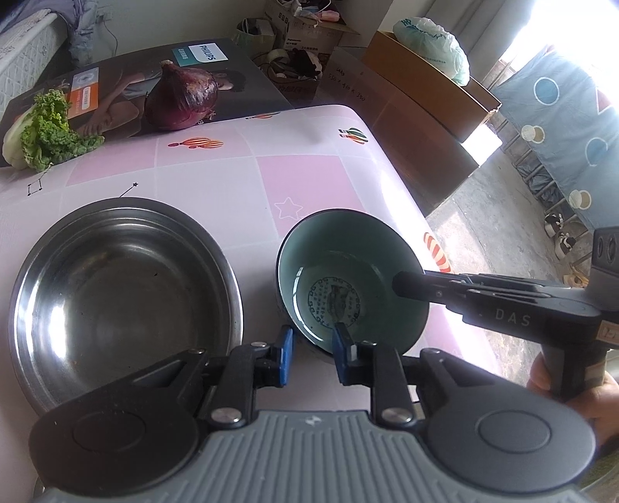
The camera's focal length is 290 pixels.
How far apart are the steel bowl at x=123, y=286 and the point at x=246, y=42 in real space, point to point?
(a) 193.3 centimetres
(b) 135.9 centimetres
b
Estimate the real-world distance between the point at x=163, y=407 and the point at x=484, y=152.
(a) 342.9 centimetres
(b) 175.6 centimetres
(c) 89.9 centimetres
c
Kindly provide the distance between the point at x=341, y=131 and the point at x=465, y=258.
(a) 90.5 centimetres
(b) 26.7 centimetres
(c) 14.5 centimetres
(d) 49.2 centimetres
a
